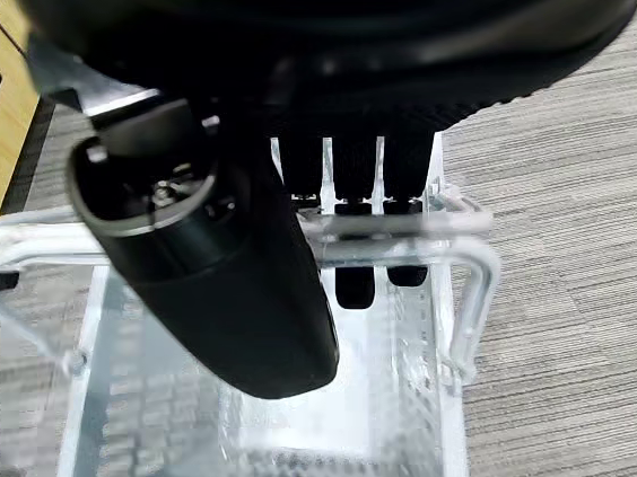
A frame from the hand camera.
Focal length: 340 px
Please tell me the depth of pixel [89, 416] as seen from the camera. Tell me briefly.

Maybe 9.5in.

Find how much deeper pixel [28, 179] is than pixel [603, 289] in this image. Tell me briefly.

The gap is 10.7in.

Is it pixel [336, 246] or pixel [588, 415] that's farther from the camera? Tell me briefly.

Pixel [588, 415] is further.

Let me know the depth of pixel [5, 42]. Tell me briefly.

About 32.6in from the camera.

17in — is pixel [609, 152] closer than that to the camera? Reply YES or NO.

NO.

